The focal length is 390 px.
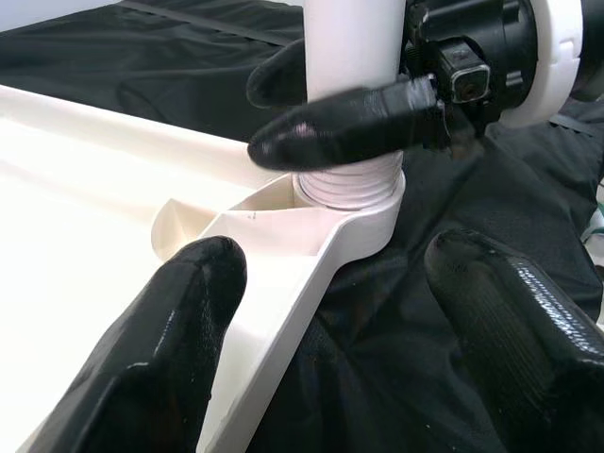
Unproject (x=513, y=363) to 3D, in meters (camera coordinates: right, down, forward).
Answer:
(0.036, 0.024, 0.065)

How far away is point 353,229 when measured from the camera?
0.19m

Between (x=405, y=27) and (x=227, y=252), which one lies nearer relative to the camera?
(x=227, y=252)

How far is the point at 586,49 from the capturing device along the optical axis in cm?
12.3

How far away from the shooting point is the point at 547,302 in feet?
0.20

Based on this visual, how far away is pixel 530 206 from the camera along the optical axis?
241 mm

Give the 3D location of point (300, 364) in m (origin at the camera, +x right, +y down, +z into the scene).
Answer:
(-0.003, 0.062, 0.168)

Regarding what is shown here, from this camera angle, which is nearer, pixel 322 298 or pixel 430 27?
pixel 430 27

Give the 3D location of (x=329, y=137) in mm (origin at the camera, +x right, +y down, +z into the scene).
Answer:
(8, -30, 126)

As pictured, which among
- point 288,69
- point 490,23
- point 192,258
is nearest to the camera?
point 192,258

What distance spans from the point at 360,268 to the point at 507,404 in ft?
0.47

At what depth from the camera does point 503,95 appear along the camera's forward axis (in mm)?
130

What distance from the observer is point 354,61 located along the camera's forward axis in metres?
0.14

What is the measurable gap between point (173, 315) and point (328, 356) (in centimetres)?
12.0

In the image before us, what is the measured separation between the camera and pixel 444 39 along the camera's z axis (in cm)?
12.5

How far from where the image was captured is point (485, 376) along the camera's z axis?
7.3 centimetres

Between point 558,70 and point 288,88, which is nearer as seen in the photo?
point 558,70

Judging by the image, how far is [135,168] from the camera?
0.800 ft

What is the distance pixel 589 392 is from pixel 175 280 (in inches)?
2.71

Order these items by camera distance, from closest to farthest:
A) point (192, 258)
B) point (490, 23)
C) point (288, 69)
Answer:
1. point (192, 258)
2. point (490, 23)
3. point (288, 69)

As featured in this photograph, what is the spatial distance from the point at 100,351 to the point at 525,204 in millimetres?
254

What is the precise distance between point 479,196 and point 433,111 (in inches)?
5.71
